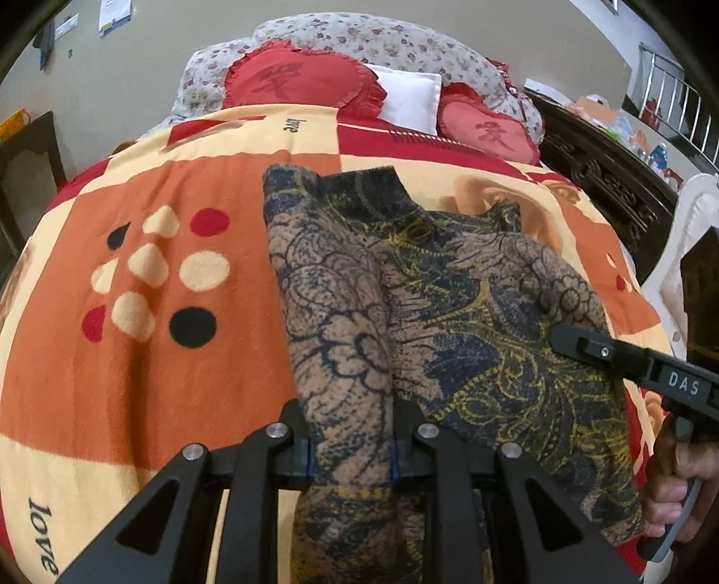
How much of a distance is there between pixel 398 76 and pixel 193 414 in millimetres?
864

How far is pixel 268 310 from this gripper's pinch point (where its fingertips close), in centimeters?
7.0

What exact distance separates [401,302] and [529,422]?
9.5 cm

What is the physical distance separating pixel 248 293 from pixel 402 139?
0.963ft

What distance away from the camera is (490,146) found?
642mm

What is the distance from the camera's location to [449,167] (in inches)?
10.05

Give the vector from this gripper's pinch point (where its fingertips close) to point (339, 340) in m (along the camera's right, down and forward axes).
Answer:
(-0.003, -0.023, -0.035)

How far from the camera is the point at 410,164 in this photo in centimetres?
24.5

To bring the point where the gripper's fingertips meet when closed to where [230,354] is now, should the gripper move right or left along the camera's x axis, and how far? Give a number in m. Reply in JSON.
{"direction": "left", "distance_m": 0.069}

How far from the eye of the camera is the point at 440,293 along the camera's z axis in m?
0.15

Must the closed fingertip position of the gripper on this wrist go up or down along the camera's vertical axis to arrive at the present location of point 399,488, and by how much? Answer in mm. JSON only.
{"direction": "down", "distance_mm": 21}

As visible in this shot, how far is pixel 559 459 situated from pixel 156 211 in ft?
1.03

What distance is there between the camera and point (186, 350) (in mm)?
145

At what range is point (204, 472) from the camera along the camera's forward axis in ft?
0.20

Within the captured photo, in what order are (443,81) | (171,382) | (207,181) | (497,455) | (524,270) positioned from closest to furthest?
(497,455)
(171,382)
(524,270)
(207,181)
(443,81)

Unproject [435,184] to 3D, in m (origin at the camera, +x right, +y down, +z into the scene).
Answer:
(0.083, -0.116, 0.233)

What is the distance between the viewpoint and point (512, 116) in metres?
0.72

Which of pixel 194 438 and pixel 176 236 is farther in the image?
pixel 176 236

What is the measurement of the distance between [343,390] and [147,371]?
0.414 ft

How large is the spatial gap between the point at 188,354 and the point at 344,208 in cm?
13.3

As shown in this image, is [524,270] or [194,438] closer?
[194,438]

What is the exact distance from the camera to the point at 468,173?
0.829 ft

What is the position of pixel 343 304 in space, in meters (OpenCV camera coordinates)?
(-0.002, -0.001, 0.103)

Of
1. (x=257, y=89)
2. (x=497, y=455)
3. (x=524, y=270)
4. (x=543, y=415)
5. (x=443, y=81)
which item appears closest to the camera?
(x=497, y=455)

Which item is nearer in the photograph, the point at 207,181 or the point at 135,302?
the point at 135,302

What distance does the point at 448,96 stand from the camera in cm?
65.5

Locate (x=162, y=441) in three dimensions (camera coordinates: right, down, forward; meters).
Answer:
(-0.101, 0.074, 0.113)
